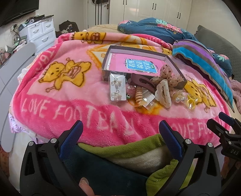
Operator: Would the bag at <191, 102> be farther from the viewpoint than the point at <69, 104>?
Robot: Yes.
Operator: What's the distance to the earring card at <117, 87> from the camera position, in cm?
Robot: Approx. 22.2 centimetres.
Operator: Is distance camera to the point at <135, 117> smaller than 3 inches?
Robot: No.
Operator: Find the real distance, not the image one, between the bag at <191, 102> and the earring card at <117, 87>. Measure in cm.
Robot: Approx. 24.8 centimetres.
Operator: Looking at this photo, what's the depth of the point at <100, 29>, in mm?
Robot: Approx. 924 millimetres.
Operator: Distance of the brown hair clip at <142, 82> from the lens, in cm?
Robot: Approx. 23.9 centimetres.
